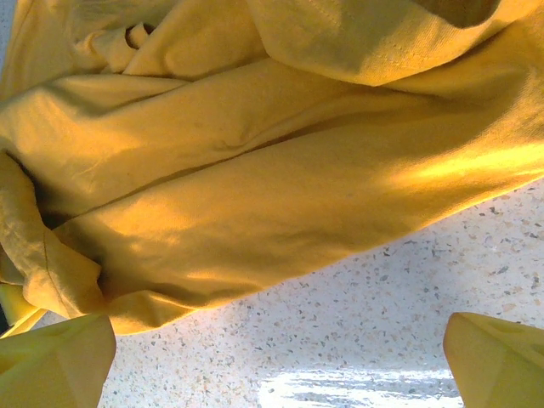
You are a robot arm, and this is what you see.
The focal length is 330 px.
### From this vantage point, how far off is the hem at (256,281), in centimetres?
about 20.3 cm

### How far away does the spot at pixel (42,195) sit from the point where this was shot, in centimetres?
about 27.4 cm

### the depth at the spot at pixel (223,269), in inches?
about 8.3 in

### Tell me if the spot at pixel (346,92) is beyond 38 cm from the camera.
no

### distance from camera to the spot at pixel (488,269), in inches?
about 6.0 in

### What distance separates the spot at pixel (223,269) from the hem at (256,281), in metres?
about 0.023 m

